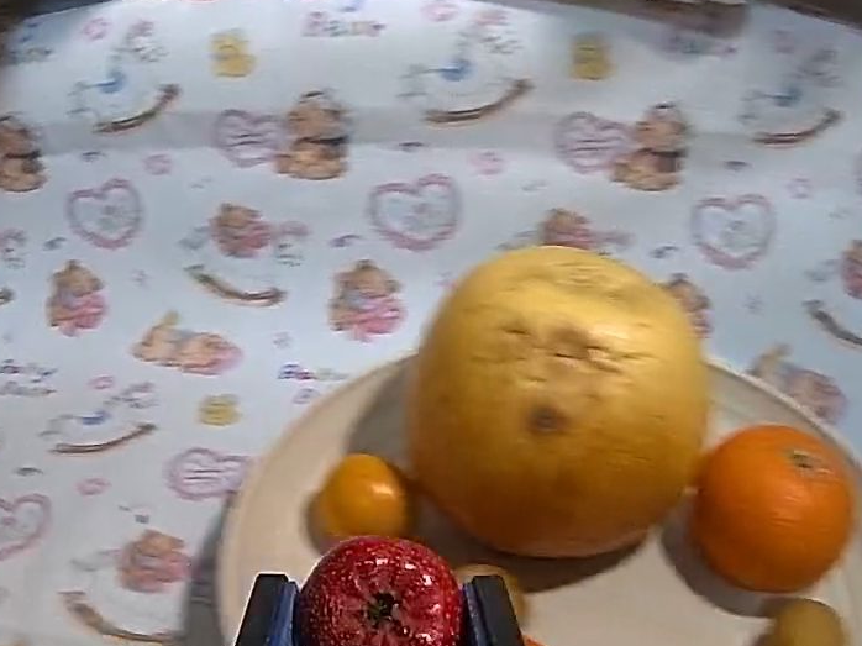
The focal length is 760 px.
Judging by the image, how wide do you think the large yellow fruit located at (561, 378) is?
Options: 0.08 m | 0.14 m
0.08 m
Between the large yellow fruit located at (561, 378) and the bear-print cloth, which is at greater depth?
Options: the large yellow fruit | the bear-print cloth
the bear-print cloth
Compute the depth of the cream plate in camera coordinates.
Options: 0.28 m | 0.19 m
0.19 m
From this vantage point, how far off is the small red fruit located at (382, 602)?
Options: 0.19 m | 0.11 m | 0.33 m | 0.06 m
0.11 m
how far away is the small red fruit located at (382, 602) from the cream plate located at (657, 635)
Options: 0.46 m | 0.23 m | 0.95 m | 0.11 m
0.11 m
